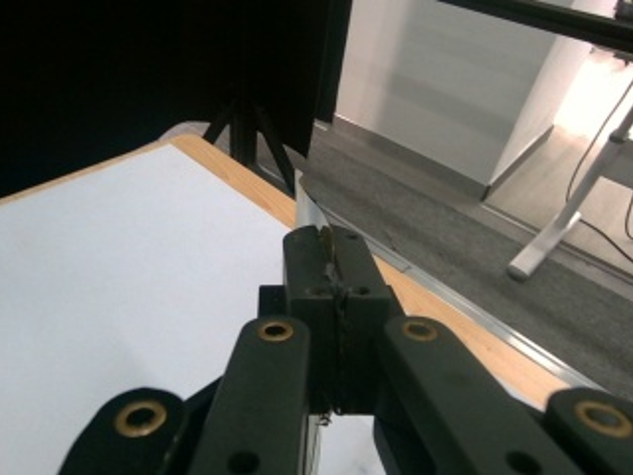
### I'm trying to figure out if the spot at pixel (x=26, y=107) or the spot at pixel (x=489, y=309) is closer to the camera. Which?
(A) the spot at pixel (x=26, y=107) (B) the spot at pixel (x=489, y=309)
(A)

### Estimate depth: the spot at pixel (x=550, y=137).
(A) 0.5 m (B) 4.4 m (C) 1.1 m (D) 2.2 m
(D)

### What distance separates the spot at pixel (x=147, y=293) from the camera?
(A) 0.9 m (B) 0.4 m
(B)

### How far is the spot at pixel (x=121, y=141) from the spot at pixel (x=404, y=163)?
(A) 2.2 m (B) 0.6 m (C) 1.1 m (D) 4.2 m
(C)

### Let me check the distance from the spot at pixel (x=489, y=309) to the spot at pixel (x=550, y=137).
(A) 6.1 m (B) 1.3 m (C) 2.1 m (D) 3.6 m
(B)

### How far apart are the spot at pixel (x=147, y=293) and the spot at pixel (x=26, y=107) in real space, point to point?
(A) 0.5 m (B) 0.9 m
(B)

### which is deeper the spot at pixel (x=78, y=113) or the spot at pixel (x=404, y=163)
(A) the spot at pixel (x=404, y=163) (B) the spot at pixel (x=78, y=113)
(A)

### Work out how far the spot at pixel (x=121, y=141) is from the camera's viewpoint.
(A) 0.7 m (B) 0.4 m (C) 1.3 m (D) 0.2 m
(C)

